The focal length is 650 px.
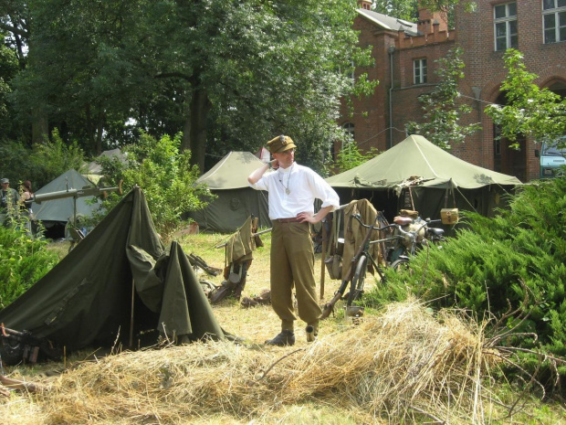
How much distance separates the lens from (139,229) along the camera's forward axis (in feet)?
17.8

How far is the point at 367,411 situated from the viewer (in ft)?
13.1

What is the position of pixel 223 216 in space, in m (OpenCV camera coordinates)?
(-1.72, 0.11, 18.72)

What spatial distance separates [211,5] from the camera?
61.4 feet

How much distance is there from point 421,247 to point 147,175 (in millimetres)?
6677

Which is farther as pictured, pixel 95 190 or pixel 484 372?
pixel 95 190

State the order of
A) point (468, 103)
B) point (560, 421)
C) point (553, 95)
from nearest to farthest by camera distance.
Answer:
point (560, 421) → point (553, 95) → point (468, 103)

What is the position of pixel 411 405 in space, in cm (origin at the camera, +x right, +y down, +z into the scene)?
(77, 115, 388)

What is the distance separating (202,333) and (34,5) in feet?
61.1

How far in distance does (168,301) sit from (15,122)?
94.8ft

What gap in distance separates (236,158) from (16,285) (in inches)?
552

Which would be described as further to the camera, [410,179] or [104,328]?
[410,179]

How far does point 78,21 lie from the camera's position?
19.7 meters

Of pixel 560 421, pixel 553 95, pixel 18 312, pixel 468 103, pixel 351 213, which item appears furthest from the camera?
pixel 468 103

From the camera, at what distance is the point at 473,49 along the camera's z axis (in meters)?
29.9

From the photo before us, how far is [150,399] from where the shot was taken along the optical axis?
4.07 metres

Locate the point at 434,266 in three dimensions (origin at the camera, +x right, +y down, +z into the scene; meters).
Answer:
(1.34, 0.48, 5.73)

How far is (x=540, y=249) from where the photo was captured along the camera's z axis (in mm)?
5184

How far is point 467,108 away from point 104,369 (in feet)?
86.4

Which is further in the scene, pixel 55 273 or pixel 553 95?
pixel 553 95

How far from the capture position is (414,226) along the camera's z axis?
829 cm

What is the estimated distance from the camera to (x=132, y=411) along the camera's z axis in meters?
3.98

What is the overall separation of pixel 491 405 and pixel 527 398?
39cm
